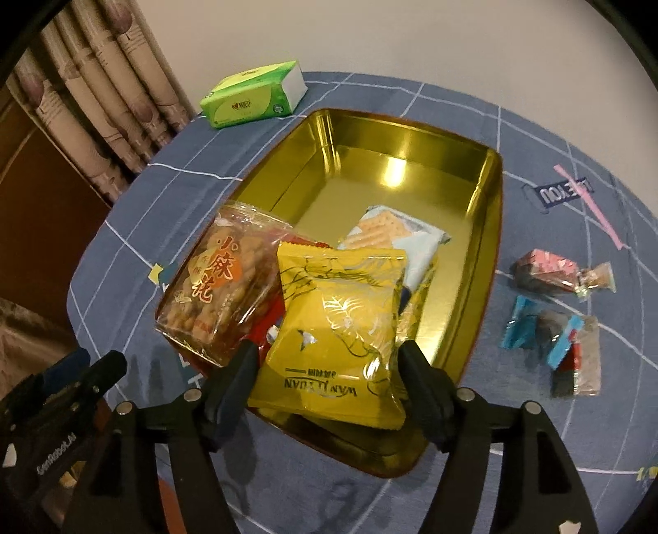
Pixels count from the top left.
Pick the farther one: the surface at column 336, row 171 or the green tissue pack at column 251, row 96. Answer in JSON.

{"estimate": "green tissue pack at column 251, row 96"}

depth of the surface at column 288, row 443
(Unit: cm) Answer in JSON.

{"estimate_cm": 13.8}

nearer the camera? the surface at column 230, row 147 or the surface at column 170, row 314
Answer in JSON.

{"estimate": "surface at column 170, row 314"}

